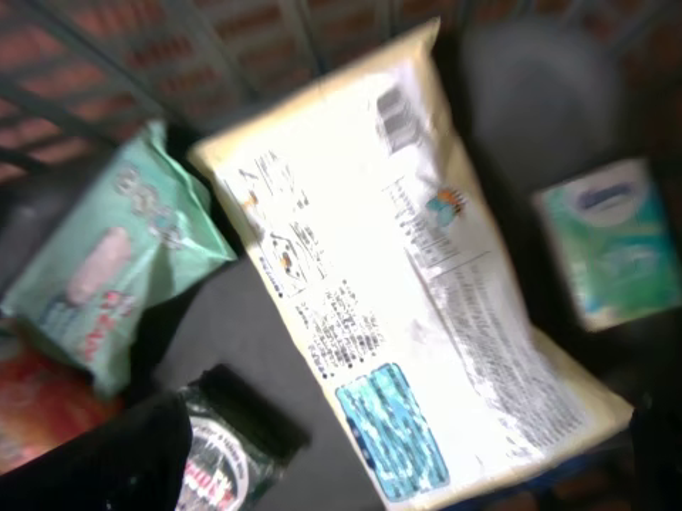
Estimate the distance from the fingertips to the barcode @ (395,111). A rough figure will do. About 5 inches
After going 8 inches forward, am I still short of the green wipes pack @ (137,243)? No
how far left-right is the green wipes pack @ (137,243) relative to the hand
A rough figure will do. Left by 5 inches
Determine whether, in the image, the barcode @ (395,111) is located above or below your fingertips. Above
